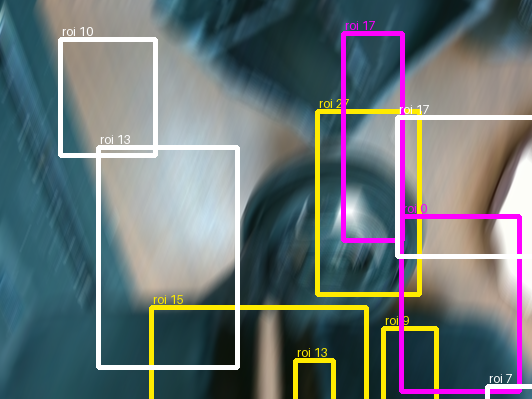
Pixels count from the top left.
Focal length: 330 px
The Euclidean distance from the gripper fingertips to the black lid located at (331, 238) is 0.028 m.
